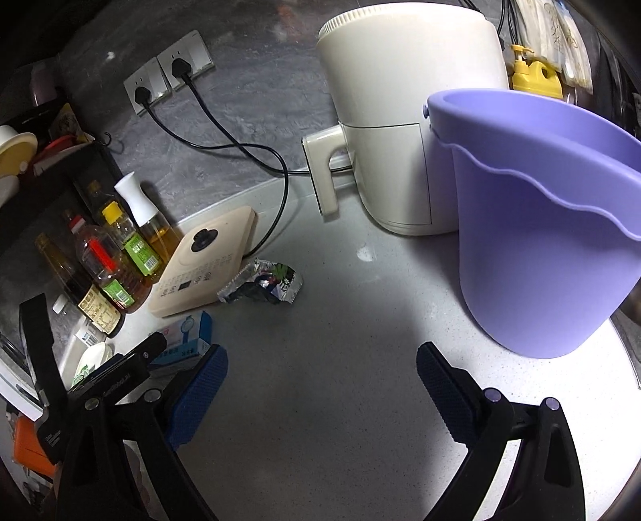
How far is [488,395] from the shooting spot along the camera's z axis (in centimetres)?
6.2

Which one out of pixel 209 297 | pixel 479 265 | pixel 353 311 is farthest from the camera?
pixel 209 297

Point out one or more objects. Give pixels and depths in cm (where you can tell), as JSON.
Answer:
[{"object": "purple bin", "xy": [541, 249]}, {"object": "cream hotplate", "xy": [204, 265], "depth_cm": 33.8}, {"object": "crumpled wrapper", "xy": [263, 285], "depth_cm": 24.0}]

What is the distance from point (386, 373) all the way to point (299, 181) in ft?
1.194

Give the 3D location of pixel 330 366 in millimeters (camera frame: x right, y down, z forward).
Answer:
(9, 78, 201)

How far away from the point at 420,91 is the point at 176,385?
25.1 cm

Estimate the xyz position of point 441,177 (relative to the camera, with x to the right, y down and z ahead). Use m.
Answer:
(0.116, -0.093, 0.204)

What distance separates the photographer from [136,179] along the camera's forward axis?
0.336 m

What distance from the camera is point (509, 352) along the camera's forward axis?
0.148 meters

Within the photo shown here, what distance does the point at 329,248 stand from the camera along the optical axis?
0.317 meters

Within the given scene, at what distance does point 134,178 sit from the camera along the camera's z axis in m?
0.334

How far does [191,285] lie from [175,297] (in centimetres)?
3.1

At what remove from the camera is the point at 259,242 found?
1.153ft

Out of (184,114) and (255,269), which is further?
(184,114)

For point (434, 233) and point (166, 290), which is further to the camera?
point (166, 290)

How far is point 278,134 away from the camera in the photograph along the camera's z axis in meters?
0.377

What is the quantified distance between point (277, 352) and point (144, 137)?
0.467m

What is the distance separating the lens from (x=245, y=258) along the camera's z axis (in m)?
0.360
